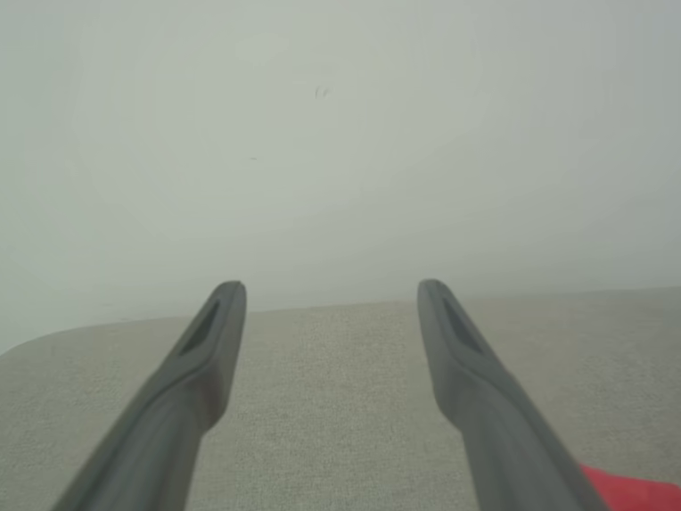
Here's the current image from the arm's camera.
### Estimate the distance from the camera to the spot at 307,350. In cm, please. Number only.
43.7

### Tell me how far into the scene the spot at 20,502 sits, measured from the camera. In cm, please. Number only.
28.2

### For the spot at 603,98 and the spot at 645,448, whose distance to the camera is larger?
spot at 603,98

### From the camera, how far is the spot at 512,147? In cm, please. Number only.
67.5

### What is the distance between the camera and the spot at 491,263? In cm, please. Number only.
74.0

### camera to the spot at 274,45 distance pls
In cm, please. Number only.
61.5

